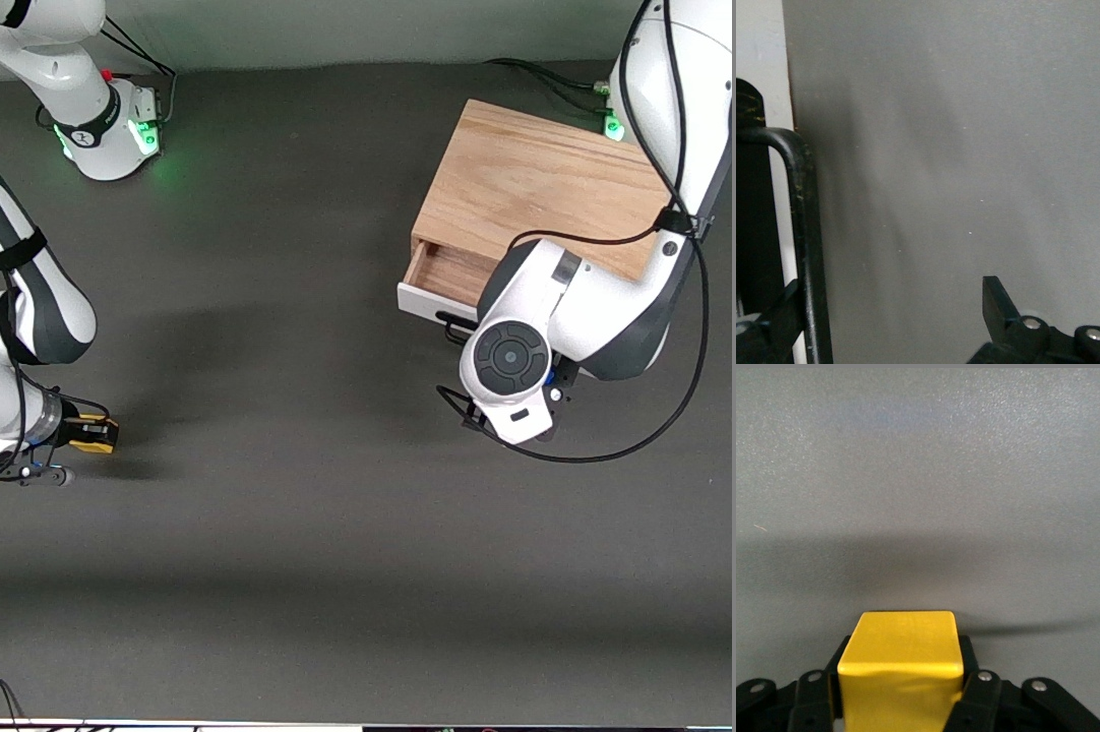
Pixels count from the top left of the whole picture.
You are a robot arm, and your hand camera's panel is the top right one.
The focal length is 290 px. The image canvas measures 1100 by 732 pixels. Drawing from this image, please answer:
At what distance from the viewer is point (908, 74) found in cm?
26.0

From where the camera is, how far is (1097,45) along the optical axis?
218 mm

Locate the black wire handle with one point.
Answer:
(804, 219)

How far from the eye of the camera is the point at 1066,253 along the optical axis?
9.82 inches

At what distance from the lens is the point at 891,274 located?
0.30 metres

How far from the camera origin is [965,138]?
256 millimetres

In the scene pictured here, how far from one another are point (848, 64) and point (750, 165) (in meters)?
0.15

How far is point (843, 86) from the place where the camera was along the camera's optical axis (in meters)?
0.28

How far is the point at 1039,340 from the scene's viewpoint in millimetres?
96

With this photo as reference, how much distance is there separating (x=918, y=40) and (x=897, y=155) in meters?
0.10

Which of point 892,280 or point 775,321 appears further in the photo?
point 892,280

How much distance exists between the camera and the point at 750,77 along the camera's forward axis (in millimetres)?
186

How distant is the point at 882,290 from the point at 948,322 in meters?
0.07

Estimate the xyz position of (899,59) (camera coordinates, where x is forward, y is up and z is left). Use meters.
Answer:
(0.260, 0.108, 0.016)

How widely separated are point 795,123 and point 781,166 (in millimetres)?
140

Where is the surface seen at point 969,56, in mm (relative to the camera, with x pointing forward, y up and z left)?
(244, 104, -42)

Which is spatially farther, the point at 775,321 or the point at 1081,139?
the point at 1081,139

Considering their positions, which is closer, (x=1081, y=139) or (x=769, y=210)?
(x=769, y=210)
